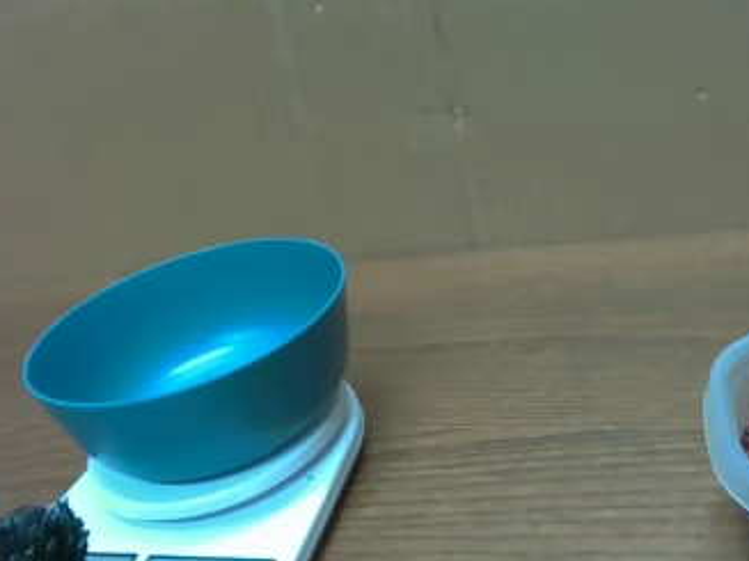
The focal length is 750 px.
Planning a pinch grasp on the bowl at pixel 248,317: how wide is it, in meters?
0.137 m
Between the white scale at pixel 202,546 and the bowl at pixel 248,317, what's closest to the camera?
The white scale
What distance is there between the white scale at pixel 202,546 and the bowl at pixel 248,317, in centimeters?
16.0 cm
